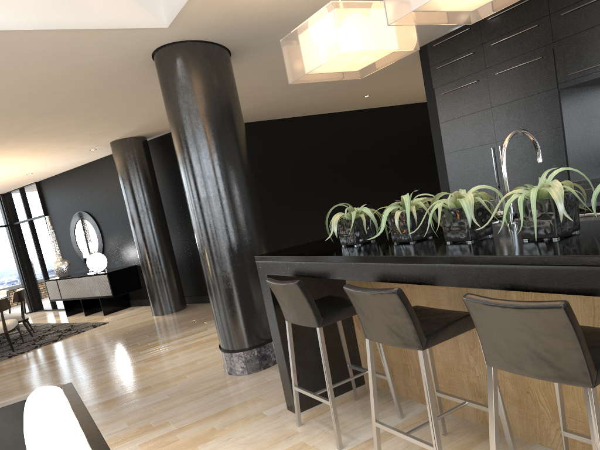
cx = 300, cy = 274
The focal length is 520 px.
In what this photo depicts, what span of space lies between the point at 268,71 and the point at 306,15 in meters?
1.55

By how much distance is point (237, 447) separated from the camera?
3107 mm

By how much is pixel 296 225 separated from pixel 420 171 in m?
3.12

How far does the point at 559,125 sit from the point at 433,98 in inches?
61.4

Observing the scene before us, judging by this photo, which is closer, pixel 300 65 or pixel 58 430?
pixel 58 430

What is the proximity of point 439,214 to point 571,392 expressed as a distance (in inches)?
39.4

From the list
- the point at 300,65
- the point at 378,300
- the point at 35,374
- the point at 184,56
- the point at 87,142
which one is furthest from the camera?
the point at 87,142

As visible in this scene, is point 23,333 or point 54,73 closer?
point 54,73

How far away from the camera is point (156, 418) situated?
12.6ft

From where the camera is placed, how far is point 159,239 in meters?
7.96

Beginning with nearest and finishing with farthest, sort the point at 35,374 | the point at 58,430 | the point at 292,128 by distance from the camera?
the point at 58,430, the point at 35,374, the point at 292,128

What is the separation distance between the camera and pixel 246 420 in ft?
11.4

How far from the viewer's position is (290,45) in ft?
9.68

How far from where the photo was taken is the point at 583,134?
4754mm

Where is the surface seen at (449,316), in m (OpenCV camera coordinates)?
(0.67, 0.18, 2.30)

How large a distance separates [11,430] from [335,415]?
1.56 m

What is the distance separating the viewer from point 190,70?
13.3ft

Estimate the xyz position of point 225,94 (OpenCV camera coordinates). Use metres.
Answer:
(-0.62, -1.49, 4.28)

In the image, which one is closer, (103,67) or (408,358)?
(408,358)

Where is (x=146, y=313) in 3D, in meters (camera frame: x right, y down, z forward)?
(-2.55, 0.65, 8.56)

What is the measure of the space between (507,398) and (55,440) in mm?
2053

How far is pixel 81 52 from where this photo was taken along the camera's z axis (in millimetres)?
3825

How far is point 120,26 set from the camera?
3.52 meters
